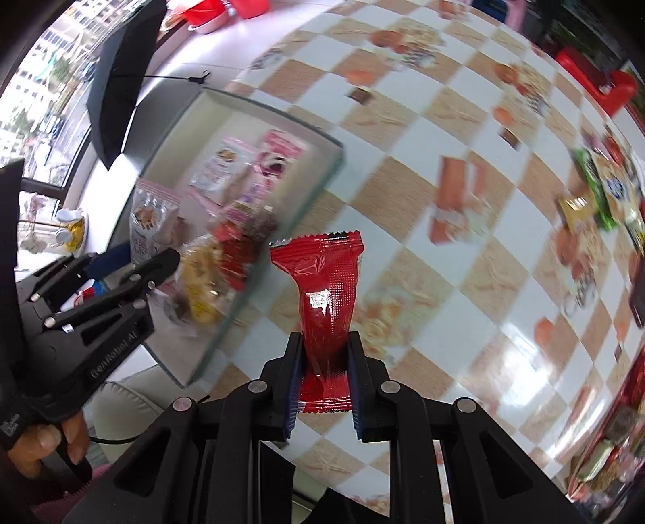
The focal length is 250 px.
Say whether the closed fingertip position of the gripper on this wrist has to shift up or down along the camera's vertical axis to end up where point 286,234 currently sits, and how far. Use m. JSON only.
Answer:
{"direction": "up", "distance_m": 0.075}

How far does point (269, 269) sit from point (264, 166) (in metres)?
0.116

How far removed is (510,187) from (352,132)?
20.8cm

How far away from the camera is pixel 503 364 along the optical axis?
0.216 m

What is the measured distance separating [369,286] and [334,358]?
5.92 inches

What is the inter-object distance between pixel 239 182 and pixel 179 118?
0.148m

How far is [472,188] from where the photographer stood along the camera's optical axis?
9.22 inches

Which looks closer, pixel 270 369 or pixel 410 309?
pixel 270 369

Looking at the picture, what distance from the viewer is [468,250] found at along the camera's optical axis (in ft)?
0.766

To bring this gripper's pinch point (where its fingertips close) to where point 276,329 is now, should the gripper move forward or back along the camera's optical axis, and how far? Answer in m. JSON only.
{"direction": "forward", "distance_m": 0.131}

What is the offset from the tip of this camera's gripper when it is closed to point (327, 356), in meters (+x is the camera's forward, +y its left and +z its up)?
(-0.024, -0.002, -0.001)

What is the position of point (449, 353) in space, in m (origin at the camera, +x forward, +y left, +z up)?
(0.230, -0.138, -0.089)

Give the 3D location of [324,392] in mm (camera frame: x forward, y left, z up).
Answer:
(106, -1, -56)

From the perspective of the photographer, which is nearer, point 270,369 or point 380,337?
point 270,369

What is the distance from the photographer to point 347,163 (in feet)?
0.850

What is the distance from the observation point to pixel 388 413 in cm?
6.6

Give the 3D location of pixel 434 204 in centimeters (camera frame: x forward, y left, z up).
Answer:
(24.2, -12.3, 7.2)

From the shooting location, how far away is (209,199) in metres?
0.264

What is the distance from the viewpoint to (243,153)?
25.9 centimetres

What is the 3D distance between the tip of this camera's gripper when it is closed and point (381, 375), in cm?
5.0

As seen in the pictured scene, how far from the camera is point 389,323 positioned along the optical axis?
243mm

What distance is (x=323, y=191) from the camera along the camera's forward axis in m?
0.261

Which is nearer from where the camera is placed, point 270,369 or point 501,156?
point 270,369

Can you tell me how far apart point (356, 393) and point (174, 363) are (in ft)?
0.842

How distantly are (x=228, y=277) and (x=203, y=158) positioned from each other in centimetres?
16.7
